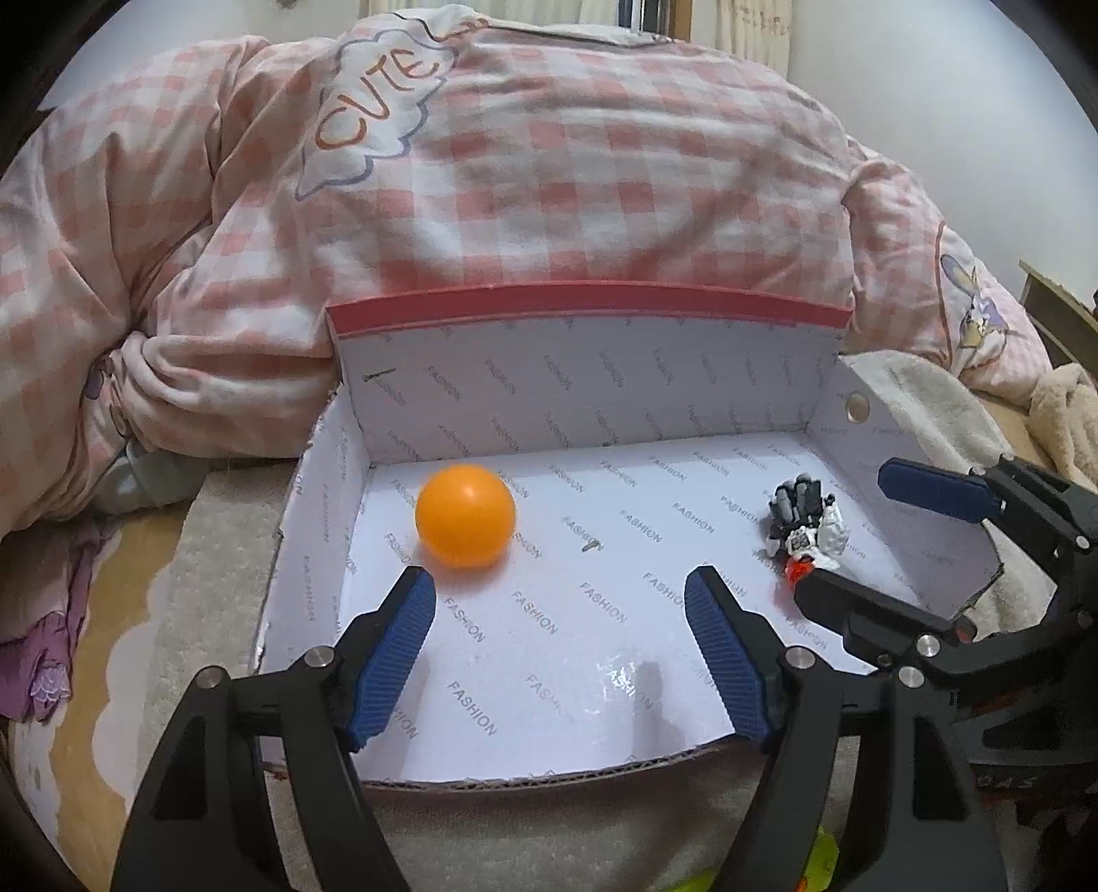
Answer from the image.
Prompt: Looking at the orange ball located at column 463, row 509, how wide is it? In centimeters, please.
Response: 3.8

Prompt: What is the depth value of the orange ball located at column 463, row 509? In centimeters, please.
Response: 14.6

